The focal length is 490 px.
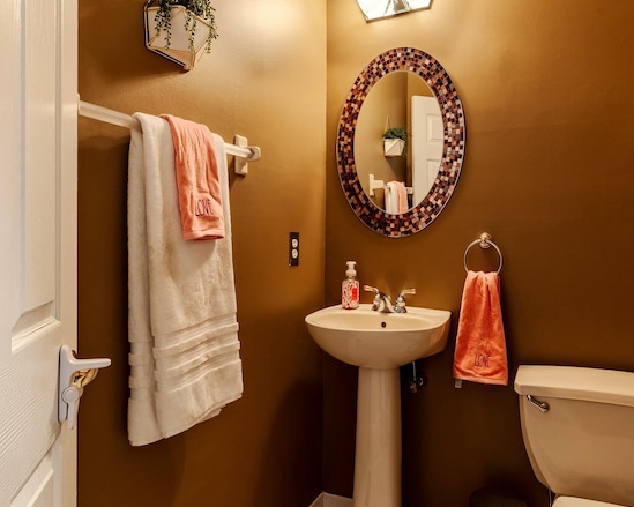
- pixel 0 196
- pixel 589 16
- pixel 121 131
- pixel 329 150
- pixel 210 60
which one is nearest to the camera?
pixel 0 196

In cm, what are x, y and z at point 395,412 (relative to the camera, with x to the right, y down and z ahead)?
(30, 61, 187)

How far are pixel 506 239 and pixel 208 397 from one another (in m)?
1.28

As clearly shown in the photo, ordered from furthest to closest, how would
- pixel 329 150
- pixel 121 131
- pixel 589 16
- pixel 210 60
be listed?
1. pixel 329 150
2. pixel 589 16
3. pixel 210 60
4. pixel 121 131

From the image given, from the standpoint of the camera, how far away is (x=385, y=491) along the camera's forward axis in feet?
6.08

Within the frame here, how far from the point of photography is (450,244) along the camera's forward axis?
2002mm

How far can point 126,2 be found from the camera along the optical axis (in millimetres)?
1156

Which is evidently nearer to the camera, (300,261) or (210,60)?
(210,60)

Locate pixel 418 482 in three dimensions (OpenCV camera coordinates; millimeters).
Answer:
(436, 981, 2092)

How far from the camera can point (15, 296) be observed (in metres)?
0.56

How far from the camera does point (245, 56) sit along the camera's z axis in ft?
5.42

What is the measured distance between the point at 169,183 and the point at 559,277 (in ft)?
4.75

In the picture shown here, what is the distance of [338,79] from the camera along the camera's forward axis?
7.28 feet

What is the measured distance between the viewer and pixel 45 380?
25.8 inches

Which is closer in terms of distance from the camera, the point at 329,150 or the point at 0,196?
the point at 0,196

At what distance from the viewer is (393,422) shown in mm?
1866

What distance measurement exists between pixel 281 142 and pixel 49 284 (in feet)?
4.33

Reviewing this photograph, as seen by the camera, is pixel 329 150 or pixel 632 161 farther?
pixel 329 150

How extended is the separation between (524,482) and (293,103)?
1751 mm

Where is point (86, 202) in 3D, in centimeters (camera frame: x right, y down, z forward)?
(-50, -11, 106)

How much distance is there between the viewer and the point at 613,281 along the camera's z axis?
1.75m

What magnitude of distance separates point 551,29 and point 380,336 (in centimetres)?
132

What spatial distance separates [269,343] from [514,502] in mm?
1079
